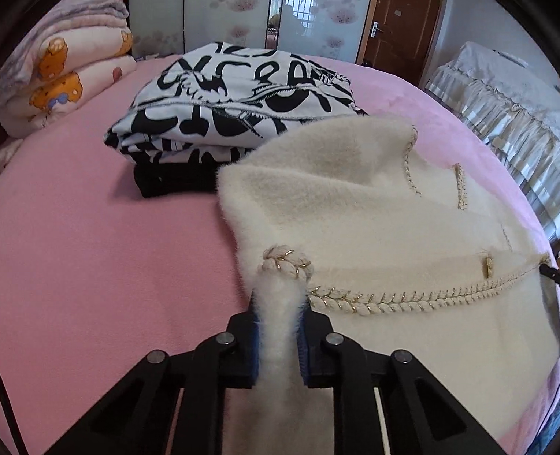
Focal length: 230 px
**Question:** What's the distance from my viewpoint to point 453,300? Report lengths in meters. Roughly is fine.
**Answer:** 0.16 m

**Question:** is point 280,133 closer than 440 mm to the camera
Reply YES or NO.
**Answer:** YES

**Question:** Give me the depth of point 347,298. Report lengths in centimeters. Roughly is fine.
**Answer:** 15 cm

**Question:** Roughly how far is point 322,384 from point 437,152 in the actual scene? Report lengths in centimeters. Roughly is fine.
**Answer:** 51 cm

